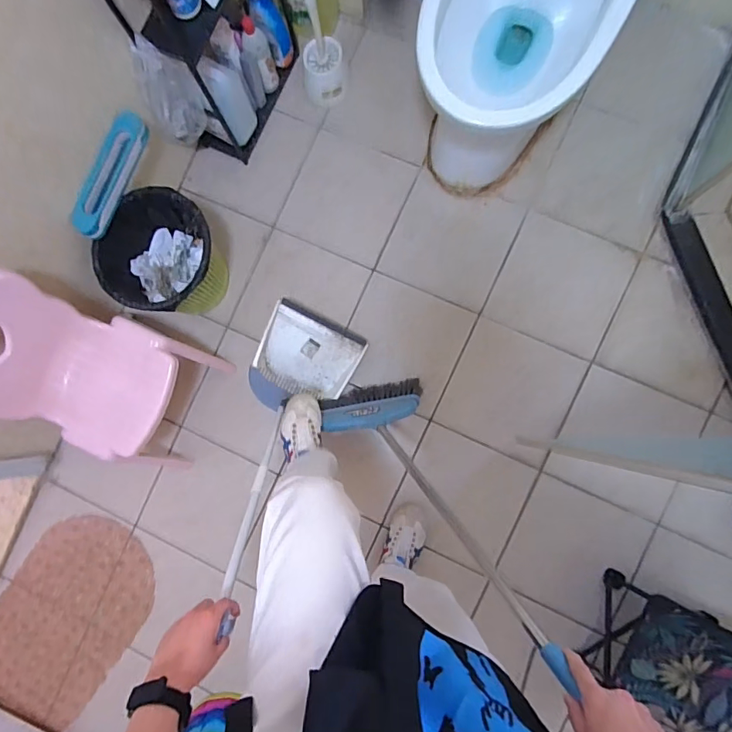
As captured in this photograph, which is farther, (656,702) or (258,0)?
(258,0)

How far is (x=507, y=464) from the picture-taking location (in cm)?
123.4

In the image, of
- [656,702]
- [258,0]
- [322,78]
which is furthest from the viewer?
[322,78]

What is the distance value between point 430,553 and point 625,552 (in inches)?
18.68

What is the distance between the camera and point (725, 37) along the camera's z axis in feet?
4.36

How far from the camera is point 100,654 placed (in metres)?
1.23

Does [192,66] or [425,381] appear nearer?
[192,66]

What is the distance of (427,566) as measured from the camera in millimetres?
1196

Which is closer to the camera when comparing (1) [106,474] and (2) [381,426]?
(2) [381,426]

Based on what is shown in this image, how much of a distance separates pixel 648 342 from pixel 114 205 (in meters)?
1.33

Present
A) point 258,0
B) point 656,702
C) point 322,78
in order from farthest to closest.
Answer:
point 322,78 → point 258,0 → point 656,702

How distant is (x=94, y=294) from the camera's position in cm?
115.8

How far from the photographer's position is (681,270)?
1.27 metres

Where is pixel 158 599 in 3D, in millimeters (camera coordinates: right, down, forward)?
(-573, 645, 1238)

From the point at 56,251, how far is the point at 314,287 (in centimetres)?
61.6

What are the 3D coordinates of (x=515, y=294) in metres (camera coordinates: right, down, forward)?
(0.380, -0.178, 1.281)

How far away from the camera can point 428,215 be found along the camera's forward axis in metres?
1.31

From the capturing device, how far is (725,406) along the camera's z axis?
1.22m

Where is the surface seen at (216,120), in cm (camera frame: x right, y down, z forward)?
(-37.6, -60.1, 120.7)

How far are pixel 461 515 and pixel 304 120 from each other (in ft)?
3.75

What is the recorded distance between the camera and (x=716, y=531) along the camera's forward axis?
1191 mm

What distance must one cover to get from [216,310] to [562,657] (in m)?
1.13

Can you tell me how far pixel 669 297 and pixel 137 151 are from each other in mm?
1316
